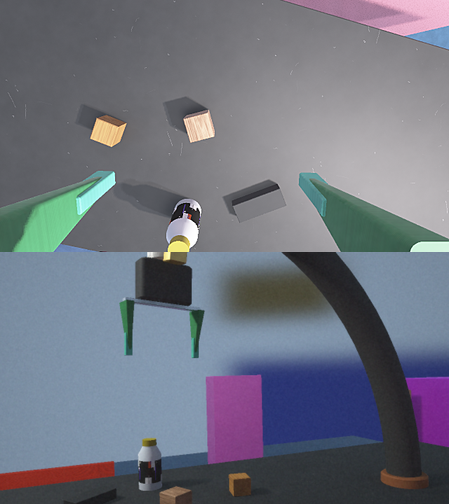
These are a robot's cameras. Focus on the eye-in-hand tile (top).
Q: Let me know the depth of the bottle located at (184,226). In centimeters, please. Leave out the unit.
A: 36.0
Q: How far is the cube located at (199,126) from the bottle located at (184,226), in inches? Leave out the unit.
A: 6.0
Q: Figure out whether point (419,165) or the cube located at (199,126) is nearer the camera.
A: cube located at (199,126)
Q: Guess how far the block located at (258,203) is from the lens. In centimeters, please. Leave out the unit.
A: 41.9
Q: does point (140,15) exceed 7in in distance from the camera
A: Yes
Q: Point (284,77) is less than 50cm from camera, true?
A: Yes
